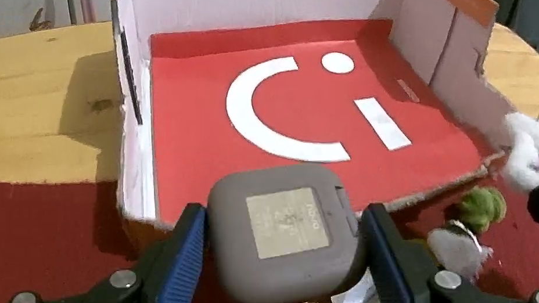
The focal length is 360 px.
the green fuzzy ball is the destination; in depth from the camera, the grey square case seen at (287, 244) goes farther
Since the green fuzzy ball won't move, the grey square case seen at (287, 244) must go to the right in the image to meet it.
